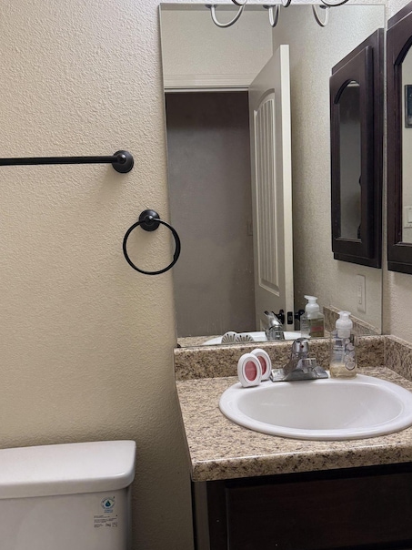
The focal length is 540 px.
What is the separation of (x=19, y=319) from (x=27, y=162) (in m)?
0.42

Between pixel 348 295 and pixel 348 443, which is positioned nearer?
pixel 348 443

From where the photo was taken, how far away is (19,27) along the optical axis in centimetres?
143

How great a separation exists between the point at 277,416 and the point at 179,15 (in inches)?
42.3

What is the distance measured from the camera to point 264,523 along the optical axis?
98 cm

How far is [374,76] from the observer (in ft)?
4.87

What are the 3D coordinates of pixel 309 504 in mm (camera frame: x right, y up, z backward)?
(195, -431, -986)

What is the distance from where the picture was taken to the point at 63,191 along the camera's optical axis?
147 centimetres

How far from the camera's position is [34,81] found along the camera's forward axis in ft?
4.72

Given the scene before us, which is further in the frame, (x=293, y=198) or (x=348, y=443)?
(x=293, y=198)

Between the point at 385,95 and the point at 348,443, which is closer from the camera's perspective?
the point at 348,443

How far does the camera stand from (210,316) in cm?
152

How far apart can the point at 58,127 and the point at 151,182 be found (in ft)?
0.92

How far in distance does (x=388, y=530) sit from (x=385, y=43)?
122cm

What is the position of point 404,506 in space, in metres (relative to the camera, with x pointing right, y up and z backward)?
(0.38, -0.44, -1.00)

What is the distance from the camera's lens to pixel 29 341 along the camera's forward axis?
1492 millimetres

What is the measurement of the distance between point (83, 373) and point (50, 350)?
0.11 metres

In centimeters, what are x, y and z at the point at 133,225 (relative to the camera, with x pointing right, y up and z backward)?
(-20, 13, -147)

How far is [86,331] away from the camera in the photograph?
1.50 metres

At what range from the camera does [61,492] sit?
1280 mm

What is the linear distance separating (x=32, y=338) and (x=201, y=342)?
1.54 ft
